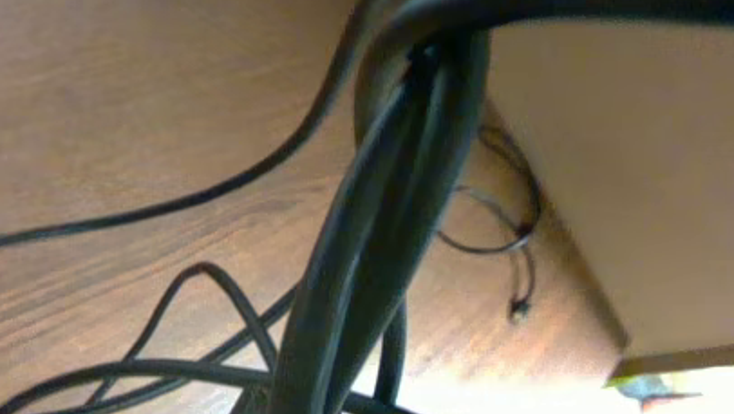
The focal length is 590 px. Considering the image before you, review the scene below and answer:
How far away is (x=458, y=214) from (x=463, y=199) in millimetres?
27

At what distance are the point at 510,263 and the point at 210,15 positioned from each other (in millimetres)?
453

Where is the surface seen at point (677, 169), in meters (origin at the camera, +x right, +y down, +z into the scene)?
(0.366, -0.045, 0.745)

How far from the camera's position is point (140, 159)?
1.535ft

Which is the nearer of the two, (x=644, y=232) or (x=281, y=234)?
(x=281, y=234)

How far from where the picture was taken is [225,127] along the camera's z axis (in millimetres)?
537

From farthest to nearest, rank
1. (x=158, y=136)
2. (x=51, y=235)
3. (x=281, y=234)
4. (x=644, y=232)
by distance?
(x=644, y=232) → (x=281, y=234) → (x=158, y=136) → (x=51, y=235)

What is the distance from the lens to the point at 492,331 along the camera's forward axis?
67.6 cm

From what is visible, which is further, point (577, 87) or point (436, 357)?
point (577, 87)

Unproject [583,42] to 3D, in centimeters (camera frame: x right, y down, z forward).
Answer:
(26.5, -20.5, 76.5)

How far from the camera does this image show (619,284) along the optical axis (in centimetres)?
83.6

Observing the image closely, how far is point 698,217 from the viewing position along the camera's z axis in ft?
2.45

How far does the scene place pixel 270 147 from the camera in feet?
1.85

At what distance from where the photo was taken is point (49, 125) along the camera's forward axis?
42.8 centimetres

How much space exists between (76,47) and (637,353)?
795 millimetres

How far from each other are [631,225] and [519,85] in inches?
9.16

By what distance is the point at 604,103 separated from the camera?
0.77 metres

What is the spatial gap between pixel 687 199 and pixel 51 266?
2.310 ft

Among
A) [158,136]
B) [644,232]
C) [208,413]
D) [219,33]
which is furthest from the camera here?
[644,232]

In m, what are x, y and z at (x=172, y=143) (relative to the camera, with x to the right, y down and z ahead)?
(-0.169, -0.055, 0.494)

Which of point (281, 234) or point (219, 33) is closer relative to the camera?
point (281, 234)

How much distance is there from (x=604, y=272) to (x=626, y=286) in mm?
32

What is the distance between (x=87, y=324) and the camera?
0.40m
